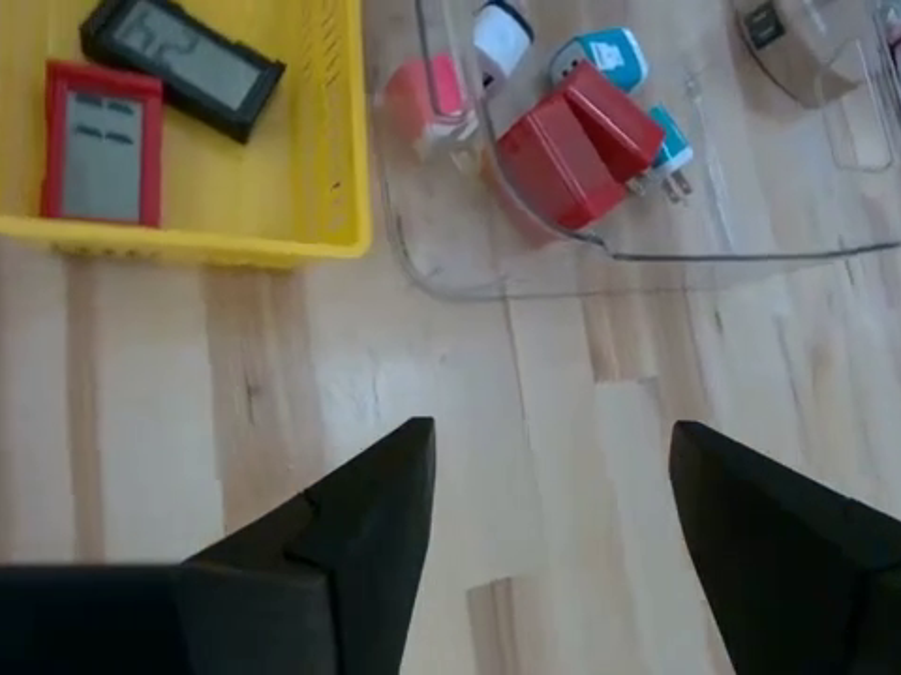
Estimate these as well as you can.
(1) To get the tool pointing straight at the white-and-blue cube at [607, 47], which way do I go and by how much, in inches?
Solution: right 2 in, then up 3 in
(2) In the camera on the hand, the red block at [624, 132] is how much up or down from the gripper center line, in inches?
Solution: up 2 in
(3) To reach the red digital clock, how far do I go left or right, up or down, forward or back, in inches?
Solution: left 6 in, then up 2 in, then forward 5 in
(4) Going 20 in along the direction the fingers point: short of the red block at [624, 132] still? Reply YES or NO.
Solution: NO
